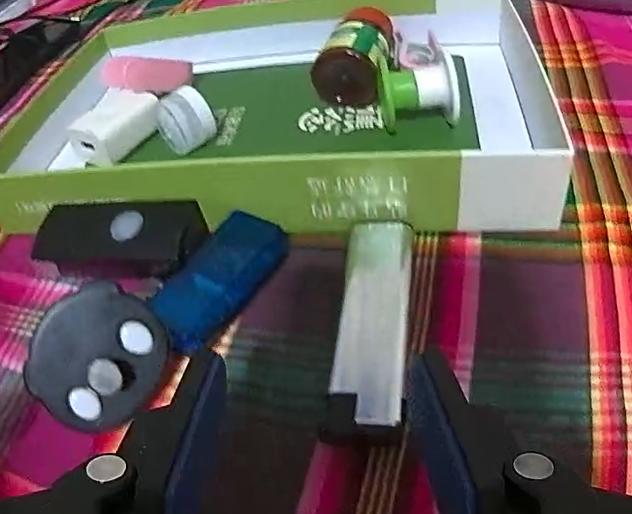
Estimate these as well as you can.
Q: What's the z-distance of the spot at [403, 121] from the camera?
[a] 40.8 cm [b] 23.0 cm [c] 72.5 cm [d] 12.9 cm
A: b
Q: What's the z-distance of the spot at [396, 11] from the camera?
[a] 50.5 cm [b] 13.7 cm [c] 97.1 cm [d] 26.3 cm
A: d
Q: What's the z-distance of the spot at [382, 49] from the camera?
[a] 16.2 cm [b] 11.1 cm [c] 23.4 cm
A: c
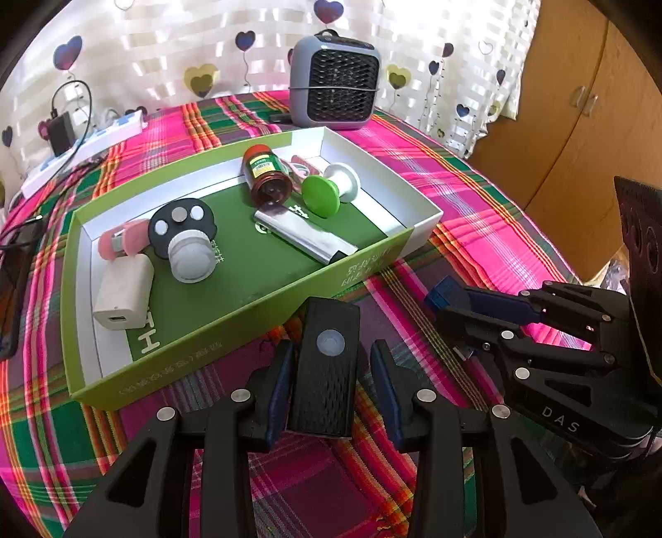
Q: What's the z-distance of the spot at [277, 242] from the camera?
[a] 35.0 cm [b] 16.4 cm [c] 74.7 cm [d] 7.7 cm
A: b
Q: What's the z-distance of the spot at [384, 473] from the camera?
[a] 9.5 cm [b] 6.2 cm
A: a
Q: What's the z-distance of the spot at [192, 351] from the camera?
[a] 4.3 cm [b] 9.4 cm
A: b
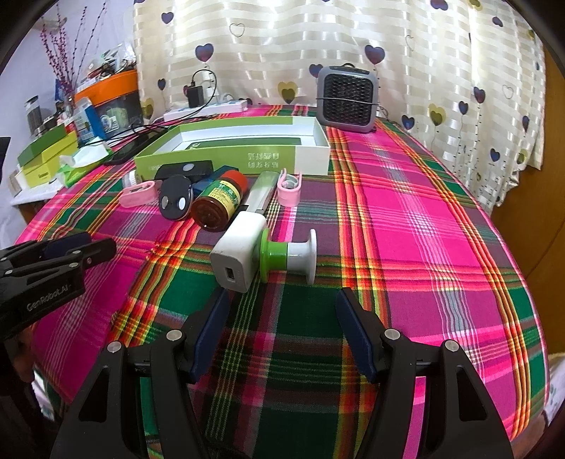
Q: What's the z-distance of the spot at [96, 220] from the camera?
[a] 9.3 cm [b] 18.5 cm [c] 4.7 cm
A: b
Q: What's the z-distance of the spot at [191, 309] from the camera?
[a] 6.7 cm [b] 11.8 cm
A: b
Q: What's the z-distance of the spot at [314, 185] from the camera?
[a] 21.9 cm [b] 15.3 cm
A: a
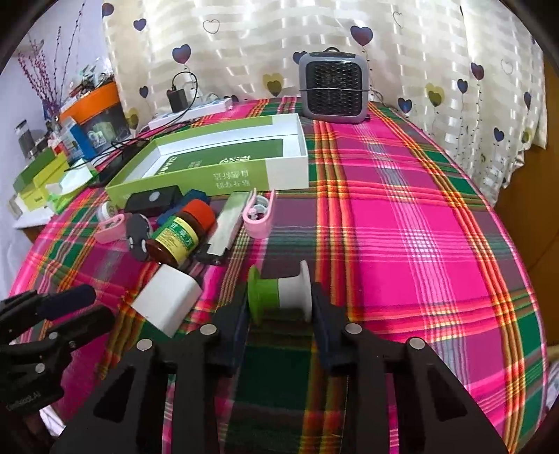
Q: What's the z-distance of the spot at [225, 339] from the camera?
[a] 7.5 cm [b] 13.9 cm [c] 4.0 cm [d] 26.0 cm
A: a
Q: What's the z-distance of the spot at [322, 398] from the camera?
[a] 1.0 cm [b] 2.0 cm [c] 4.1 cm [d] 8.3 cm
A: d
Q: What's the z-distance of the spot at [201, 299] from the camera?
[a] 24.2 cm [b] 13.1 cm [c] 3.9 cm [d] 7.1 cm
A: b
